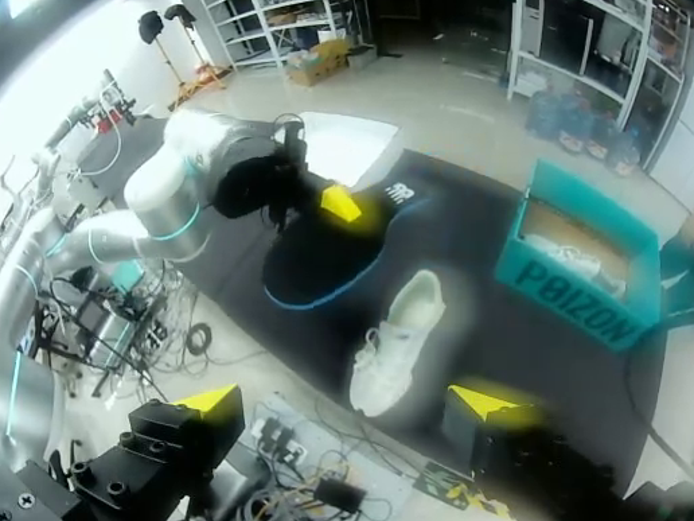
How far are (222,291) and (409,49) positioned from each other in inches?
162.14

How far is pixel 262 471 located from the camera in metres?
0.935

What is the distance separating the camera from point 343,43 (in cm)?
270.7

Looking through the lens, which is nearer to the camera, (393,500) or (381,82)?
(393,500)

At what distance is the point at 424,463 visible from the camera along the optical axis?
97.0cm

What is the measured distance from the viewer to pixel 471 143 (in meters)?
1.943

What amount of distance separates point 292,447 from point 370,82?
3268 mm

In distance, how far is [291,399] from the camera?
123.5cm

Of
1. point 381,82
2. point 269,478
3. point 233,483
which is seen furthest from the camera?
point 381,82

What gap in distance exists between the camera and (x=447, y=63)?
2.747 meters

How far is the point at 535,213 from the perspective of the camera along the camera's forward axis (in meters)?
0.633

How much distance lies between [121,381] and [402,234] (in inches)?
84.50

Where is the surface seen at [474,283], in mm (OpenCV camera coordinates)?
(282, 46, 586)

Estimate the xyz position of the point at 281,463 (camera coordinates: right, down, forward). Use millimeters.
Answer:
(-284, 858, 963)

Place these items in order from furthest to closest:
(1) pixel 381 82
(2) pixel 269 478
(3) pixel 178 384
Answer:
(1) pixel 381 82 → (3) pixel 178 384 → (2) pixel 269 478

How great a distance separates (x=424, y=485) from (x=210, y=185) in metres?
1.329

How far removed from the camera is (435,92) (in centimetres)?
239.8

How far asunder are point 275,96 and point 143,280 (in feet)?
8.413

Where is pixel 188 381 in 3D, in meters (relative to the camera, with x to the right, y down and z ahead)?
(-0.939, 0.691, 1.379)

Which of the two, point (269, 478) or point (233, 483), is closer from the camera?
point (233, 483)

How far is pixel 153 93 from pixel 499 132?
4.665 meters

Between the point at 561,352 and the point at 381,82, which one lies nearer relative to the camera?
the point at 561,352

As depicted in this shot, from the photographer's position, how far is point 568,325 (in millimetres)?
487
